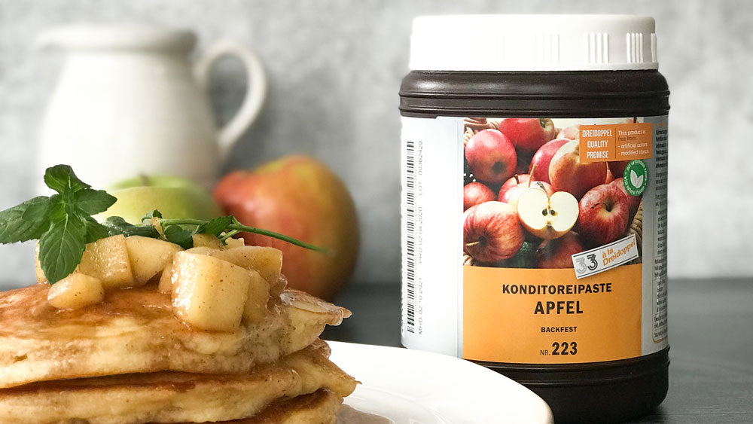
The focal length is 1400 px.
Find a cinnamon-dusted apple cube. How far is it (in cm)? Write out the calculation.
Position in the image: (209, 291)
Edge pixels: (173, 261), (240, 318)
Size in the image = √((240 - 173)² + (318 - 261)²) = 88 px
Physical size ≈ 3.0 cm
Depth = focal length · physical size / size in the image = 1400 · 3.0 / 88 = 47.7 cm
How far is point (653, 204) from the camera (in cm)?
57.0
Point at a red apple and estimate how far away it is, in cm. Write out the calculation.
Position in the image: (298, 218)
Edge pixels: (250, 171), (351, 272)
Size in the image = √((351 - 250)² + (272 - 171)²) = 143 px
Physical size ≈ 8.1 cm
Depth = focal length · physical size / size in the image = 1400 · 8.1 / 143 = 79.3 cm
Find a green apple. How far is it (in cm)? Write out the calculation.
Position in the image: (160, 198)
Edge pixels: (108, 190), (213, 199)
Size in the image = √((213 - 108)² + (199 - 190)²) = 105 px
Physical size ≈ 5.6 cm
Depth = focal length · physical size / size in the image = 1400 · 5.6 / 105 = 74.7 cm
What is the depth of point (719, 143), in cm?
83.6
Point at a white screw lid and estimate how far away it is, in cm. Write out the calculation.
Position in the image: (534, 42)
Edge pixels: (412, 42), (656, 42)
Size in the image = 656 - 412 = 244 px
Physical size ≈ 9.7 cm
Depth = focal length · physical size / size in the image = 1400 · 9.7 / 244 = 55.7 cm
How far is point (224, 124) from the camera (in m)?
0.841
